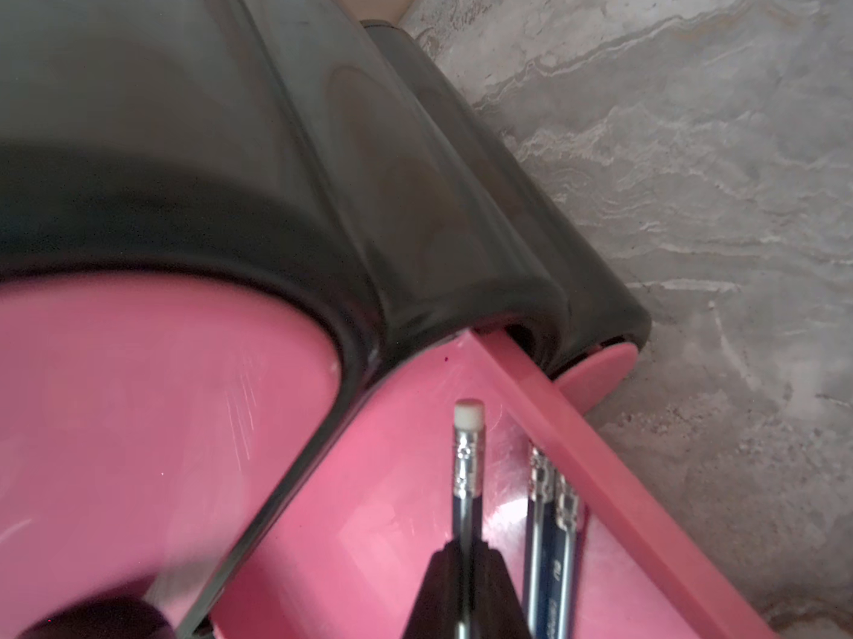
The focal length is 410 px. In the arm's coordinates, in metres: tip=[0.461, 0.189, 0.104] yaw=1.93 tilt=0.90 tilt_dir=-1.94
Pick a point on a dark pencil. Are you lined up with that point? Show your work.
Dark pencil: at (468, 466)
Spot straight below the gripper: (628, 493)
Offset right in the image ≈ 0.006 m, ignoring height (the point only appears left of the landing spot because of the viewpoint)
Offset up in the image ≈ 0.024 m
Image right, in the arm's axes = (cos(yaw), sin(yaw)) = (cos(1.93), sin(1.93)) = (-0.352, 0.936)
Image up, in the arm's axes = (-sin(yaw), cos(yaw)) = (-0.936, -0.352)
Move = offset right × image right + offset up × image up = 0.006 × (-0.352, 0.936) + 0.024 × (-0.936, -0.352) = (-0.025, -0.003) m
Target = tip + move = (0.461, 0.189) + (-0.025, -0.003) = (0.436, 0.186) m
Length of the move = √((-0.025)² + (-0.003)²) = 0.025 m
Lined up (within 0.02 m)? 0.025 ≥ 0.02, so no
